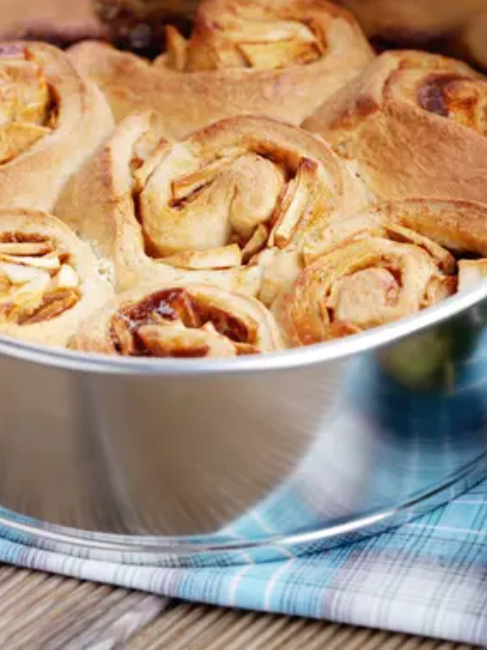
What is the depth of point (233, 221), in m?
0.802
